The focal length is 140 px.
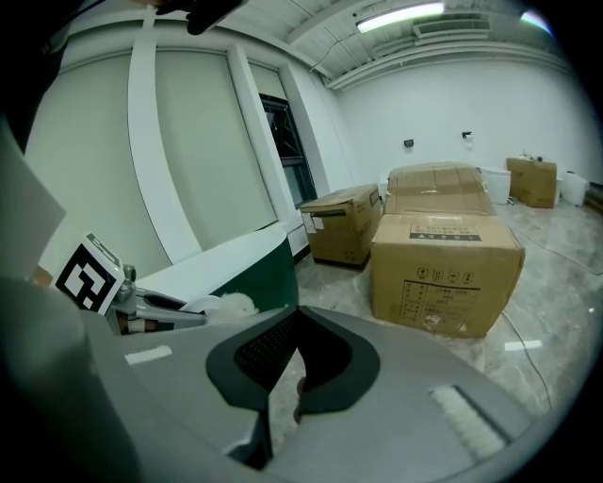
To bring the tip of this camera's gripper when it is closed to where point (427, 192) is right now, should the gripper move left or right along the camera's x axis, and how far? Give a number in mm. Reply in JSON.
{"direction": "right", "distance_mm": 603}

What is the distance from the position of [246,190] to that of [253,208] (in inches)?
6.76

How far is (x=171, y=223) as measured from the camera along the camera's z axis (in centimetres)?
63.5

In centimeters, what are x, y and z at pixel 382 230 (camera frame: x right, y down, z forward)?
(30.7, -1.7, 50.2)

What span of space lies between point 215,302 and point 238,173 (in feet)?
3.731

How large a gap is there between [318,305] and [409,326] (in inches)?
19.61

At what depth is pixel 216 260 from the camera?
746mm

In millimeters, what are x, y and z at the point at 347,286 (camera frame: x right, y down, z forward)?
(295, 334, 873)

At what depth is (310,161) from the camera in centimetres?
166.0

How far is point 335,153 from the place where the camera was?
5.854 feet

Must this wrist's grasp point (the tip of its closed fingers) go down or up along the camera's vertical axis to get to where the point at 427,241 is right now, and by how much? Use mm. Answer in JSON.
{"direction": "up", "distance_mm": 32}

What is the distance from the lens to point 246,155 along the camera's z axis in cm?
109.2

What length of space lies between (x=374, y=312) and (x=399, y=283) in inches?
9.95

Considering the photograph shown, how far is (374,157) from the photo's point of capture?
2125 mm

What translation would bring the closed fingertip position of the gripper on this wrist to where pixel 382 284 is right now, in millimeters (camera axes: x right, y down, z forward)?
(319, 139, 388)

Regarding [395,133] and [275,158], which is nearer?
[275,158]

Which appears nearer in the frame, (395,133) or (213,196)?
(213,196)

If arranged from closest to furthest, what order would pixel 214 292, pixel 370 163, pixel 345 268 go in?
1. pixel 214 292
2. pixel 345 268
3. pixel 370 163

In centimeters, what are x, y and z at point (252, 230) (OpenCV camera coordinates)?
(-41.9, -3.8, 117.8)

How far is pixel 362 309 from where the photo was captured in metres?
0.672

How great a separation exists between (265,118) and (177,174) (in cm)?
83.9

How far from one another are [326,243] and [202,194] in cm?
97.6

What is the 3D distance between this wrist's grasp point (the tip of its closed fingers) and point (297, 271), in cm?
113.8

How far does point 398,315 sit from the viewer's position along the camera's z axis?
0.501m

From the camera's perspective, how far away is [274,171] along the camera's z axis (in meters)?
1.118

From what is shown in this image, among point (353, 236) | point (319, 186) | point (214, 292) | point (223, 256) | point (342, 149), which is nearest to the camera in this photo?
point (214, 292)

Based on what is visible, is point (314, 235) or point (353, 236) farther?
point (314, 235)
